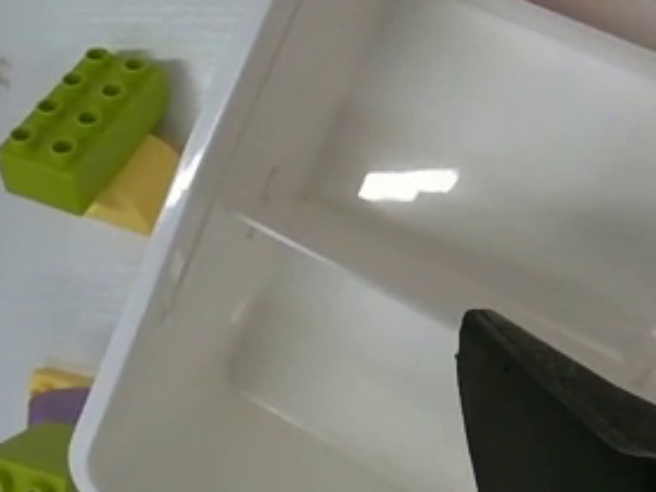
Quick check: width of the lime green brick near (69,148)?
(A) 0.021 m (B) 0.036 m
(B)
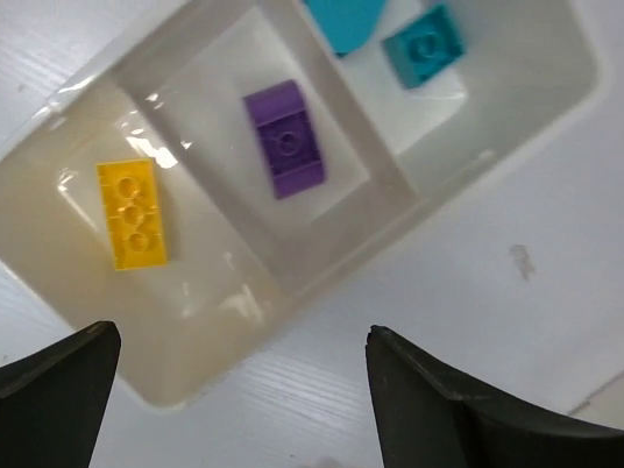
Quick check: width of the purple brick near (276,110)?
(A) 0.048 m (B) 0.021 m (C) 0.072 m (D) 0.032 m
(D)
